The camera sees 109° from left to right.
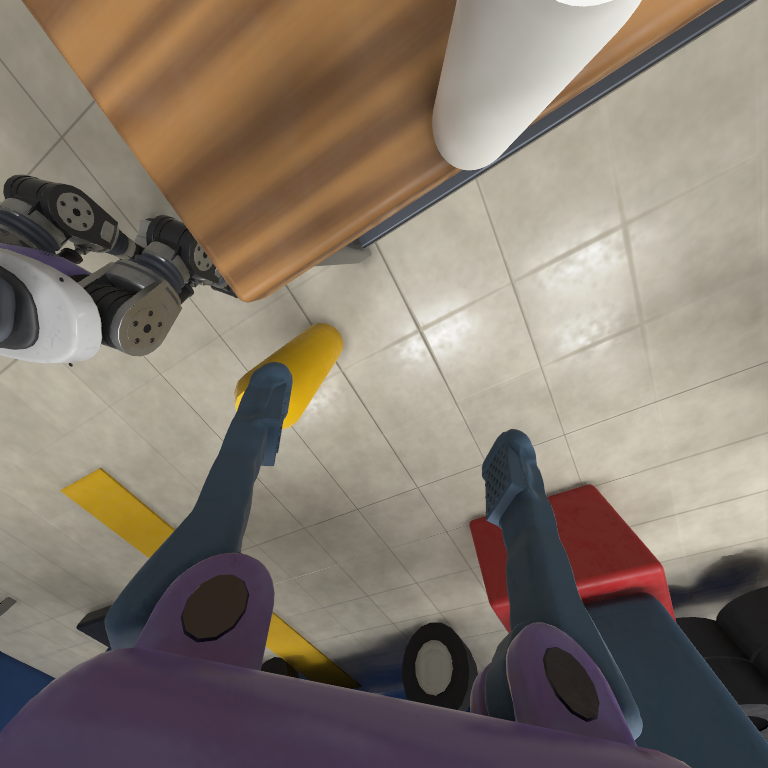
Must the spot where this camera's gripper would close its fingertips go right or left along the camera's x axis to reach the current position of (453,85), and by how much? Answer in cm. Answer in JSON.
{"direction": "right", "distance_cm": 3.6}

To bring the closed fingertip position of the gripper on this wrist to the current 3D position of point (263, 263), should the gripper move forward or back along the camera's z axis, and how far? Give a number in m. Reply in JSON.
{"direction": "forward", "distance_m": 0.150}

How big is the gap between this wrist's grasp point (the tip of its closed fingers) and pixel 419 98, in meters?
0.271

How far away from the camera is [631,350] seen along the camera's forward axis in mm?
1141

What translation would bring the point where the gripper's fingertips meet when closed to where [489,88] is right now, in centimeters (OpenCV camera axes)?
(4.8, -16.6, 0.0)

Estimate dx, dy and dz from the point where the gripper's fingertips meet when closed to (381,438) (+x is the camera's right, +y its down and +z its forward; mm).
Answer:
(-17, 264, 1266)

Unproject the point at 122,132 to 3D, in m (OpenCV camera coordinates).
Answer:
(-0.237, -0.228, 0.245)

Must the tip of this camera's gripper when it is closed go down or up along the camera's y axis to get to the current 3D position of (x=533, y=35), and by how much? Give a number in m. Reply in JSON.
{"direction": "up", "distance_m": 0.151}

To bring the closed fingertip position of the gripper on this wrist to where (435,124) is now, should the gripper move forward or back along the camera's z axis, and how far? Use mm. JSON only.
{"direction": "forward", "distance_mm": 83}

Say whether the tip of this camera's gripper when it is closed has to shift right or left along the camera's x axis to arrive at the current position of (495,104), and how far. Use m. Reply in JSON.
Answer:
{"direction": "right", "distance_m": 0.055}

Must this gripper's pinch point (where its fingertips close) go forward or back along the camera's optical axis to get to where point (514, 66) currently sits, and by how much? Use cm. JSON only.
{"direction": "back", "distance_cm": 1.8}

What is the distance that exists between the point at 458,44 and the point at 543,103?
0.174 ft

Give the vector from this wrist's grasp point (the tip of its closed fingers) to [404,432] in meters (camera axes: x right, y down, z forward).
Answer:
(0.100, 0.229, 1.242)

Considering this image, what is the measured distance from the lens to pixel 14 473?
1662mm

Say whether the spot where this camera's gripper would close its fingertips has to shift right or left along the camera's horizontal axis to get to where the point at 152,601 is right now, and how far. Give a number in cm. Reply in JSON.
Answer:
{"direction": "left", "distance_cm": 4.3}

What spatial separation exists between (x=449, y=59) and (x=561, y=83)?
6.6 centimetres

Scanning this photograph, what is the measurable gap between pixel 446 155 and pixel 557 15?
0.498ft

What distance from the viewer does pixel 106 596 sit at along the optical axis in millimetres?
2201

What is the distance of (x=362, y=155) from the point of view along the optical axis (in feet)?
0.794

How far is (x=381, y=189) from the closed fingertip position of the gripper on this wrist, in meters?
0.231
